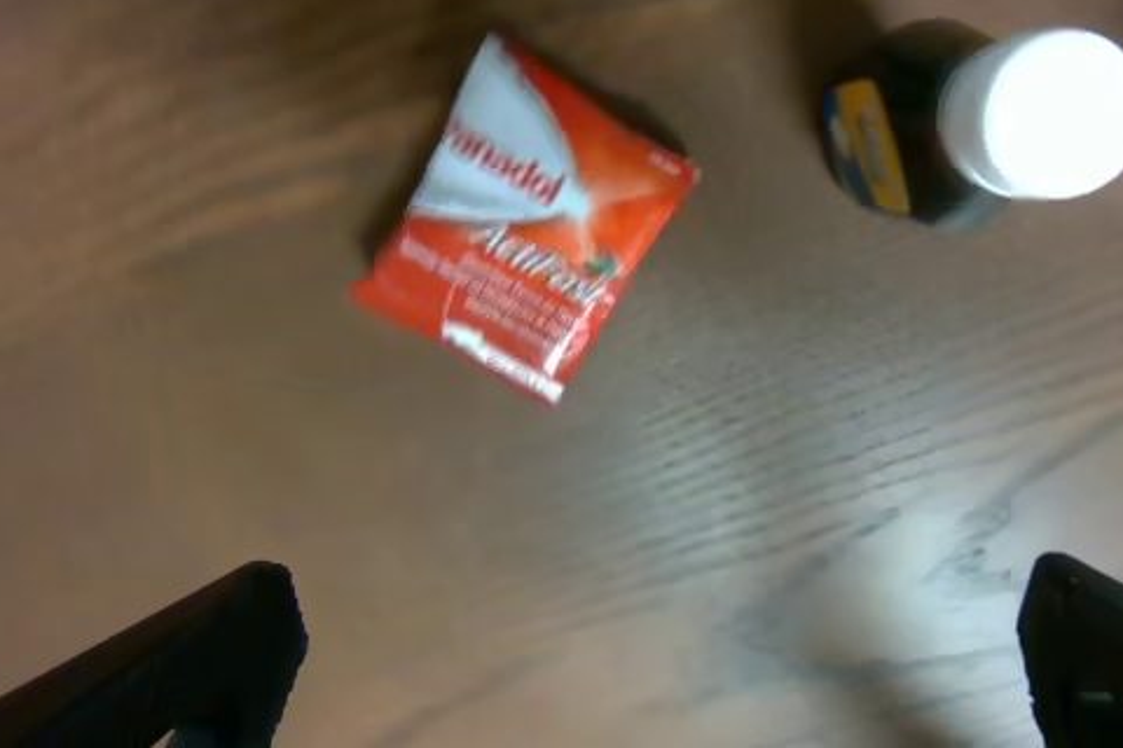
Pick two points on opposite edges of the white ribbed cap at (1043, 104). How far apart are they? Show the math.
Physical span ≈ 2.9 cm
Opposite edges: (1043, 31), (1043, 197)
Apparent span = 197 - 31 = 166 px
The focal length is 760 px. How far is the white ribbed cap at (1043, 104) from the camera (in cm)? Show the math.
Distance = focal length × physical span / apparent span = 760 × 2.9 / 166 = 13.3 cm
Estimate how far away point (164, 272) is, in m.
0.253
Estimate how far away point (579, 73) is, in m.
0.241
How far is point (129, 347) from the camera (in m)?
0.259
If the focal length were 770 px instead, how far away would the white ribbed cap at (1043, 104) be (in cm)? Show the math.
Distance = focal length × physical span / apparent span = 770 × 2.9 / 166 = 13.5 cm
